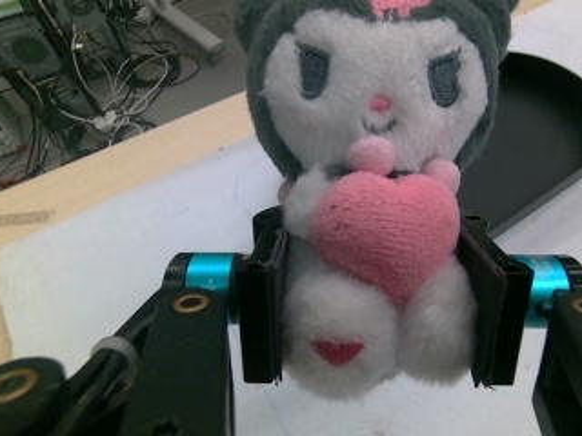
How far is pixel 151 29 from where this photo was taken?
1.661 meters

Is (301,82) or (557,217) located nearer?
(301,82)

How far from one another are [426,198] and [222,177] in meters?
0.292

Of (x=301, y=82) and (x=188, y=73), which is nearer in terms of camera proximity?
(x=301, y=82)

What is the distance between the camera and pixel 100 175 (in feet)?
1.275

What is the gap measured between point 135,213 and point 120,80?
1.311 meters

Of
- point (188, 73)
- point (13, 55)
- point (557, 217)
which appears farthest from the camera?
point (188, 73)

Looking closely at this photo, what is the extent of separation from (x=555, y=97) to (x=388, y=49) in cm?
39.0

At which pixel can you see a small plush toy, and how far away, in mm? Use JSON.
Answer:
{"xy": [370, 182], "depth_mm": 69}

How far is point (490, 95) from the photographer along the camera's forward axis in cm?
7.0

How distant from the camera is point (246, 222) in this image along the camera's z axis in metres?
0.317

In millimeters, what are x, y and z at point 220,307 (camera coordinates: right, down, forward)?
(-12, 16, 70)

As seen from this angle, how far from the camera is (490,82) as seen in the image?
0.069m

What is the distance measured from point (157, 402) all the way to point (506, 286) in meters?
0.059

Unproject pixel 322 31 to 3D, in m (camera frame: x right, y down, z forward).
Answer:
(0.006, -0.033, 0.069)

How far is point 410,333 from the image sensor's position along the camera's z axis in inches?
2.95

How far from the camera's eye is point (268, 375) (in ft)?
0.256

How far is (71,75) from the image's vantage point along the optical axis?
4.210ft
